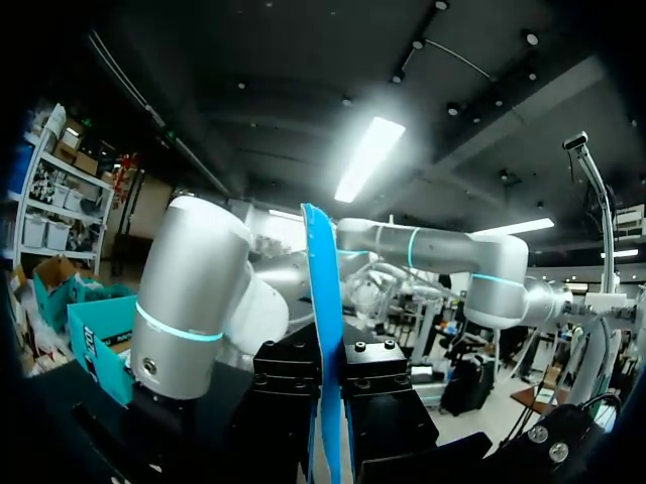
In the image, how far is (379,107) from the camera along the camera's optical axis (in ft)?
5.88

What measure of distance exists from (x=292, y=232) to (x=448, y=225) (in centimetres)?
328.2

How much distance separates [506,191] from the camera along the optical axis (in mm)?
2302

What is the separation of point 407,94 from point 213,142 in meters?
2.81

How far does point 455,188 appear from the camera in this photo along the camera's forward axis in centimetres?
264.3

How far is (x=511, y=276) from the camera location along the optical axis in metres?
0.28

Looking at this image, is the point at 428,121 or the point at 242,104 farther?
the point at 242,104

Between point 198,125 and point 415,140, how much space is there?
2.90 metres

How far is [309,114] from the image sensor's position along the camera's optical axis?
213.2cm

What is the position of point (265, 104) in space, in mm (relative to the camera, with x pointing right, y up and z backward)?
(-754, 1718, -2049)

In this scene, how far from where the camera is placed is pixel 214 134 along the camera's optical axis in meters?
2.66

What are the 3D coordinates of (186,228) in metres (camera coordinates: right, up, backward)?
(-0.103, 0.014, -0.128)

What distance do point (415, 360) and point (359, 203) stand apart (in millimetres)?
2995

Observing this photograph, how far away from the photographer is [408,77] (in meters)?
1.31

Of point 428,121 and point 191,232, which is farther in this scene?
point 428,121

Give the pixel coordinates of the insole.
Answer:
(323,301)

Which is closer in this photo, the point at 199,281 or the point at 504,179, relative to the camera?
the point at 199,281

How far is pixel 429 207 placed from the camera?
343.0cm
